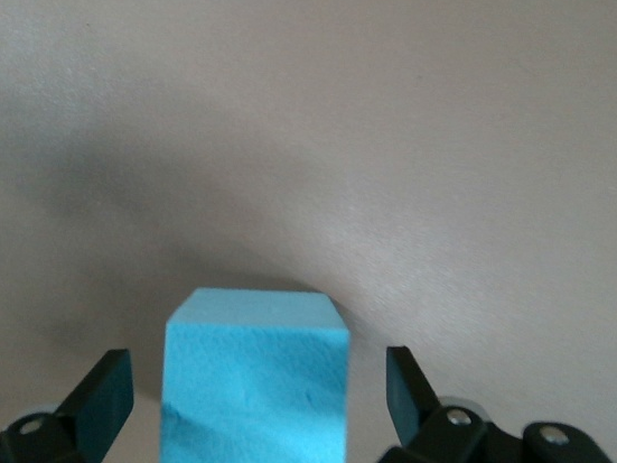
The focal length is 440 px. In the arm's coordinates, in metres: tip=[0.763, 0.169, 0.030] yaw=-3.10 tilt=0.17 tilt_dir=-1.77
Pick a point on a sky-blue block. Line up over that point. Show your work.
Sky-blue block: at (256, 364)
Going straight down, the gripper lands at: (259, 353)
Offset right in the picture ≈ 0.000 m
Offset up in the picture ≈ 0.005 m, after correcting for the viewing angle (in raw pixels, the point is below the landing spot)
Picture right, in the arm's axes = (cos(yaw), sin(yaw)) = (cos(-3.10), sin(-3.10)) = (-0.999, -0.042)
Picture up, in the arm's axes = (-sin(yaw), cos(yaw)) = (0.042, -0.999)
Move = offset right · picture right + offset up · picture up = 0.000 · (-0.999, -0.042) + 0.005 · (0.042, -0.999) = (0.000, -0.005) m
New position = tip + move = (0.763, 0.169) + (0.000, -0.005) = (0.763, 0.164) m
Length of the move = √(0.000² + (-0.005)²) = 0.005 m
Lined up to begin with (within 0.02 m)? 0.005 < 0.02, so yes
